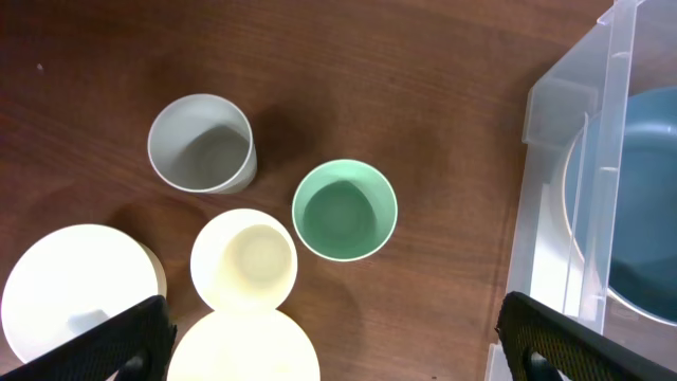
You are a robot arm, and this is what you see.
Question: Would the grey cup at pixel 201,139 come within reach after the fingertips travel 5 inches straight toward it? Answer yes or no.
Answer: No

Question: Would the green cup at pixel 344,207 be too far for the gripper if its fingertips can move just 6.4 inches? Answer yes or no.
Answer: Yes

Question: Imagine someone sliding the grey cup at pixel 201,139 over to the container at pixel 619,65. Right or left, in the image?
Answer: right

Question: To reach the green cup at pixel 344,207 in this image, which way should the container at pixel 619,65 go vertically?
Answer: down

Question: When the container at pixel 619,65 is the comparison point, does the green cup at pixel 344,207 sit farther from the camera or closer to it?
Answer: farther

